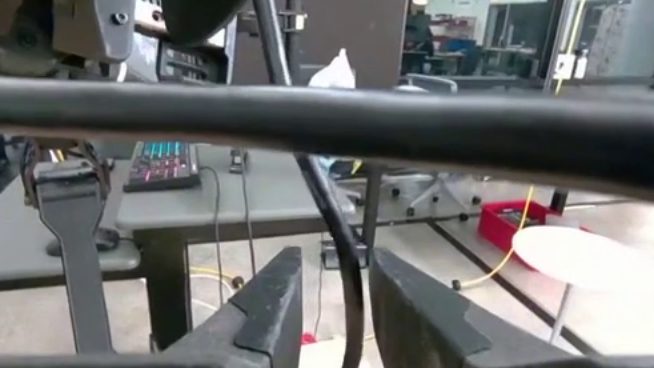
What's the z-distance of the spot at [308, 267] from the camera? About 2490 mm.
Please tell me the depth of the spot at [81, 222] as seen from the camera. It's roughly 503 mm from the lens.
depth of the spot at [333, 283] Roughly 2360 mm.
